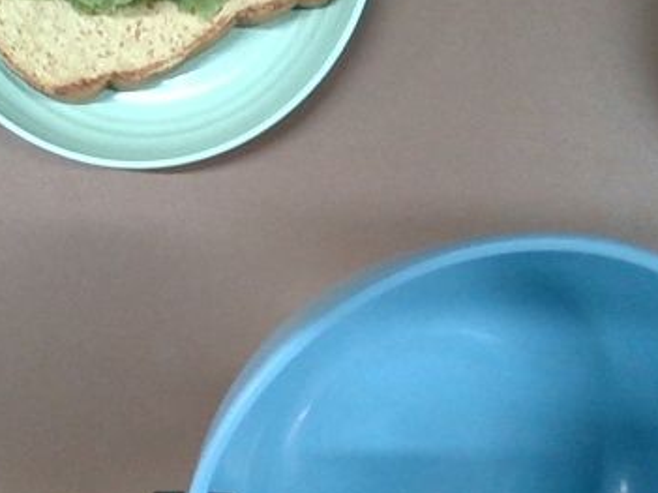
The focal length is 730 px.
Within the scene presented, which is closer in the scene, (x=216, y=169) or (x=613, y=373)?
(x=613, y=373)

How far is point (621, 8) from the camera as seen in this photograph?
33.7 cm

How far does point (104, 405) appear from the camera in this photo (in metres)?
0.338

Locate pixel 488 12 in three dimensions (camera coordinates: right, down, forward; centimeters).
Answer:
(6.8, -10.2, 33.4)

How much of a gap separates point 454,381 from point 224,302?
170 millimetres

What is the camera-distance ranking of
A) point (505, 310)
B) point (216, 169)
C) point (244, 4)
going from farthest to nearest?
point (216, 169), point (244, 4), point (505, 310)

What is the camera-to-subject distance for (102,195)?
33.0 centimetres

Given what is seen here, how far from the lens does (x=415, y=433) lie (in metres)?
0.191

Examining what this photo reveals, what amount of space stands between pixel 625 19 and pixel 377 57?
0.352 ft

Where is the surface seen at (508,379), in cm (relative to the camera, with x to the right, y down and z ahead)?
(4.5, 3.4, 18.9)

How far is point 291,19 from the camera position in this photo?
32.1 centimetres

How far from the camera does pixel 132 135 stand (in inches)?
12.48

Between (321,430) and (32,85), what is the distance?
0.678 feet

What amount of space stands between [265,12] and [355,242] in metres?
0.108

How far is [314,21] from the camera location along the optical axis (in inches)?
12.57

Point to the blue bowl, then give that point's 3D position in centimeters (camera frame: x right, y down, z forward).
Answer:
[531, 475], at (5.2, 6.0, 19.5)

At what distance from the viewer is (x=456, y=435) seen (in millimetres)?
192

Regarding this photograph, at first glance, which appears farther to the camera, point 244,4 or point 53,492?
point 53,492
